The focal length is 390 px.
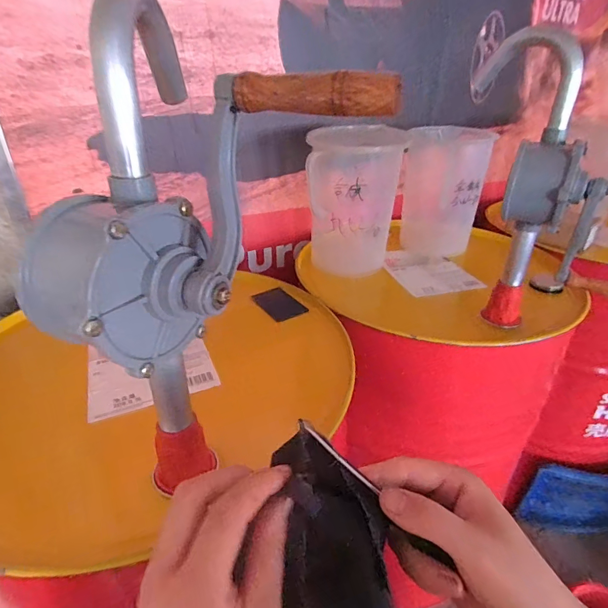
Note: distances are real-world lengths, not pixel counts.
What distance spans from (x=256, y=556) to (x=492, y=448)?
840mm

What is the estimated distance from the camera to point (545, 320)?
2.581ft

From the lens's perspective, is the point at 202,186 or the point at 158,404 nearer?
the point at 158,404

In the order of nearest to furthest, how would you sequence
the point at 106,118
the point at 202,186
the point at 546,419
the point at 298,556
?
the point at 106,118
the point at 298,556
the point at 202,186
the point at 546,419

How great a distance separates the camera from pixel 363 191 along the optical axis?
72.7cm

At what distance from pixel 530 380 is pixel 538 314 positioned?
0.454 feet

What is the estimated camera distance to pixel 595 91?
1401mm

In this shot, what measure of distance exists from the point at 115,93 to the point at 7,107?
572mm

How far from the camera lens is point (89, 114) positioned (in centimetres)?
69.0

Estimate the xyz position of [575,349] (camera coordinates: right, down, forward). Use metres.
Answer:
(0.728, 0.121, 1.039)

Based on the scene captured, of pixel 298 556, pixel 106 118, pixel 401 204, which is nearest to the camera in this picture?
pixel 106 118

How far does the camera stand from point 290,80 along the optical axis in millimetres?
212

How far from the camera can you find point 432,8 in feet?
3.068

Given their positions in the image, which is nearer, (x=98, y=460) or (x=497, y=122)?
(x=98, y=460)

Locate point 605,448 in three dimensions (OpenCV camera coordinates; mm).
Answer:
(870, 418, 1120)

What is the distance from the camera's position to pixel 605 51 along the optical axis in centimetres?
133.0

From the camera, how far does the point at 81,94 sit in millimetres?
672

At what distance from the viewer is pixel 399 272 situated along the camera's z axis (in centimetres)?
84.7

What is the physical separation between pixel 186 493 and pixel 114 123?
0.226 metres

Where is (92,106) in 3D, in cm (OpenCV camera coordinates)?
(-37.4, -34.9, 68.6)

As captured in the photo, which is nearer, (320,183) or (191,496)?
(191,496)

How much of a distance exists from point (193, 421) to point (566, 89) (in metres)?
0.590

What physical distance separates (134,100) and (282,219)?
726mm
